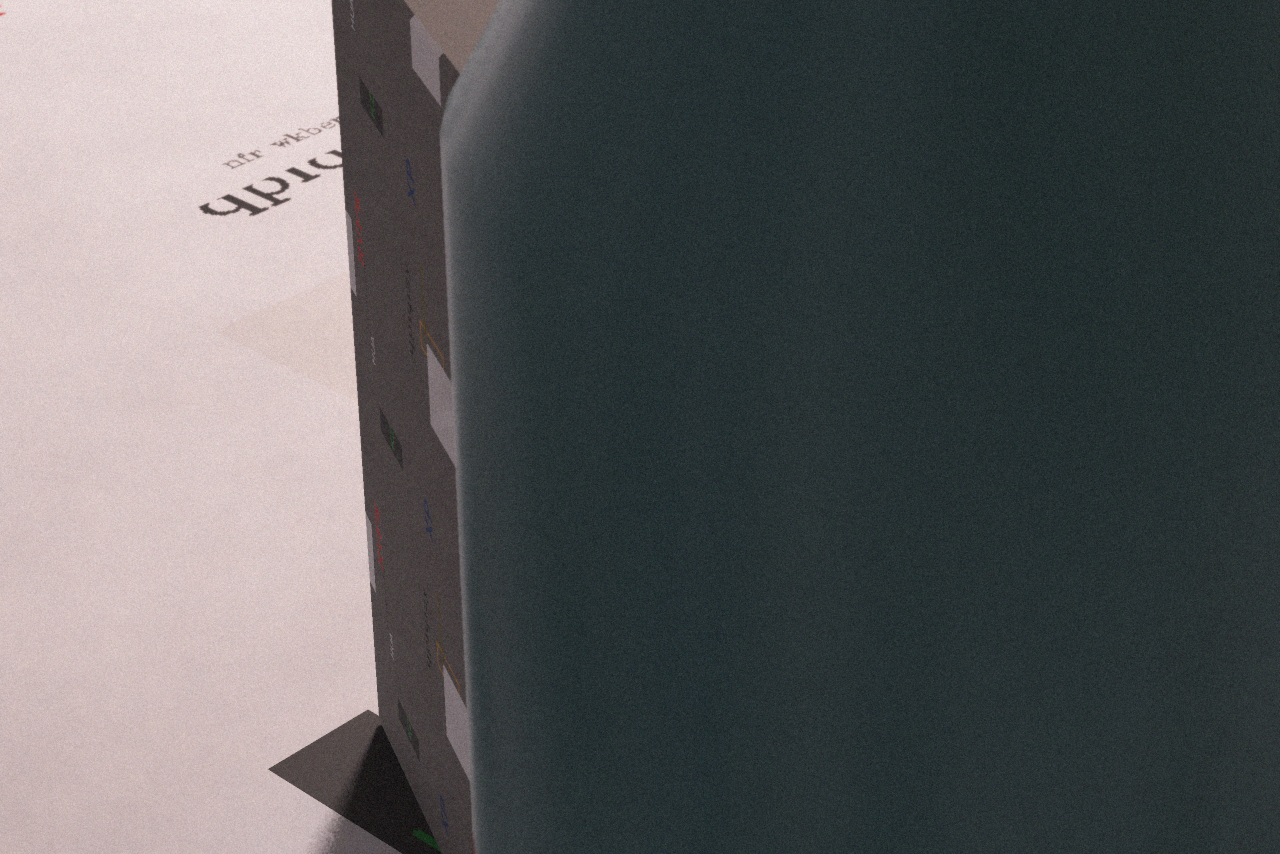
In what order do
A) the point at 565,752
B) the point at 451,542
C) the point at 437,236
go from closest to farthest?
the point at 565,752, the point at 437,236, the point at 451,542

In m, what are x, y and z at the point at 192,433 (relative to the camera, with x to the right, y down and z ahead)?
(-0.105, 0.002, 0.657)

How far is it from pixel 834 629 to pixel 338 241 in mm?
533

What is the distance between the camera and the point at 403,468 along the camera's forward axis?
0.493 meters

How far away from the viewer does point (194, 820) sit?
53.2cm

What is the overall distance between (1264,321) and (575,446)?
5.5cm

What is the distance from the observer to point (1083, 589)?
0.219 metres

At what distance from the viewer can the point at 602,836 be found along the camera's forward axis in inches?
9.67

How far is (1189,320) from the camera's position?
210mm

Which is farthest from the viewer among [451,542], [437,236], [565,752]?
[451,542]

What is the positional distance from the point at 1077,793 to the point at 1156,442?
0.108ft

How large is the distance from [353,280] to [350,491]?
0.136 meters

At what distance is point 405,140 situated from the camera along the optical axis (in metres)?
0.447

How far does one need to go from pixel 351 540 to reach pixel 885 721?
400mm

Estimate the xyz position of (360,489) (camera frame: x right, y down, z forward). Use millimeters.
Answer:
(-63, 14, 635)

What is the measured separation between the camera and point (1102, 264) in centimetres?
20.8

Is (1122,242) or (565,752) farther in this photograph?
(565,752)

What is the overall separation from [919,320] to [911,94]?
17mm

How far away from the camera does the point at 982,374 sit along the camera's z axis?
8.20 inches

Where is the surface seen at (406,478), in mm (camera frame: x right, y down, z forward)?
(-41, 9, 492)

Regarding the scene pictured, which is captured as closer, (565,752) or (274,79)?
(565,752)

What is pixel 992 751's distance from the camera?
0.741 feet

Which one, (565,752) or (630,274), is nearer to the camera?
(630,274)
